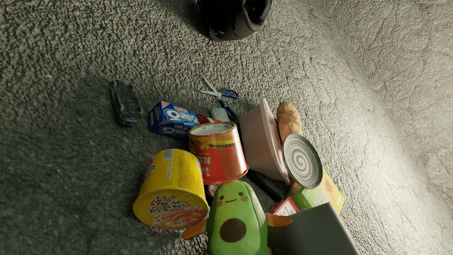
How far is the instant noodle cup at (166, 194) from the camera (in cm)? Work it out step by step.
Opposite edges: (170, 148), (170, 230)
Real size ≈ 15.8 cm
Size in the image = 230 - 148 = 82 px
Focal length ≈ 320 px
Distance from the camera = focal length · real size / size in the image = 320 · 15.8 / 82 = 61.7 cm
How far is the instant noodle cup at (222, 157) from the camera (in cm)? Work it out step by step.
Opposite edges: (207, 123), (225, 183)
Real size ≈ 14.2 cm
Size in the image = √((225 - 207)² + (183 - 123)²) = 63 px
Distance from the camera = focal length · real size / size in the image = 320 · 14.2 / 63 = 72.1 cm
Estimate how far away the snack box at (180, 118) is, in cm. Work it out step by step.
Opposite edges: (160, 101), (220, 122)
Real size ≈ 15.8 cm
Size in the image = √((220 - 160)² + (122 - 101)²) = 64 px
Distance from the camera = focal length · real size / size in the image = 320 · 15.8 / 64 = 79.0 cm
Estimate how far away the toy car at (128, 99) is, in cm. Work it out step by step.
Opposite edges: (117, 78), (133, 125)
Real size ≈ 10.8 cm
Size in the image = √((133 - 117)² + (125 - 78)²) = 50 px
Distance from the camera = focal length · real size / size in the image = 320 · 10.8 / 50 = 69.1 cm
